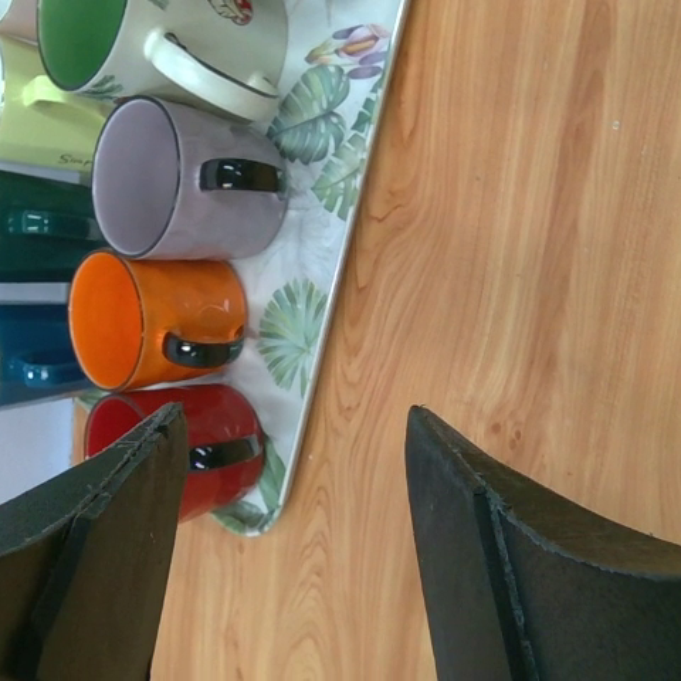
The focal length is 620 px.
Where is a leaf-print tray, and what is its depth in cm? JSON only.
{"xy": [321, 131], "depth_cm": 35.9}
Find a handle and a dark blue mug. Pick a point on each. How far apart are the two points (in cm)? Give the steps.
Handle: pixel (241, 98), depth ~ 30.8 cm
Dark blue mug: pixel (20, 368), depth ~ 42.4 cm
Offset in the image plane ~ 21.6 cm
Depth offset = 42.4 - 30.8 = 11.6 cm
Distance = sqrt(offset in the image plane**2 + depth offset**2) = sqrt(21.6**2 + 11.6**2) = 24.5 cm
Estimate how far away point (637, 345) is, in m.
0.26
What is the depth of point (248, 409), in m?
0.41
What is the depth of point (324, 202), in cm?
36.1
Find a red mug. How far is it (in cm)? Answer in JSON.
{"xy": [220, 414], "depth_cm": 38.7}
